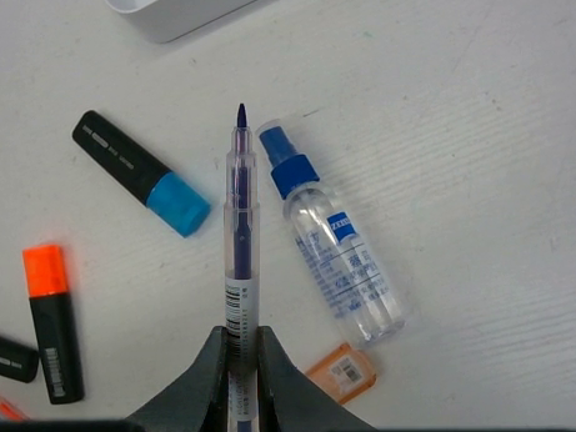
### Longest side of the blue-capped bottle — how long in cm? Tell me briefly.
Lengthwise, the blue-capped bottle comes in at around 12.6 cm.

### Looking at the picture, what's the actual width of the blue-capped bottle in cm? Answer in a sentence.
A grasp on the blue-capped bottle requires a jaw opening of about 3.1 cm.

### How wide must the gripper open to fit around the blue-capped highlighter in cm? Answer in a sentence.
The span of the blue-capped highlighter from edge to edge is 2.6 cm.

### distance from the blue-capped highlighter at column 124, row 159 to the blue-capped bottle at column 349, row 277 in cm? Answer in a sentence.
Taking depth into account, the blue-capped highlighter at column 124, row 159 and the blue-capped bottle at column 349, row 277 are 15.4 cm apart.

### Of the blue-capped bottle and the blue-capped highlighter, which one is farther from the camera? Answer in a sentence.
Comparing the blue-capped highlighter with the blue-capped bottle, the object at greater depth is the blue-capped highlighter.

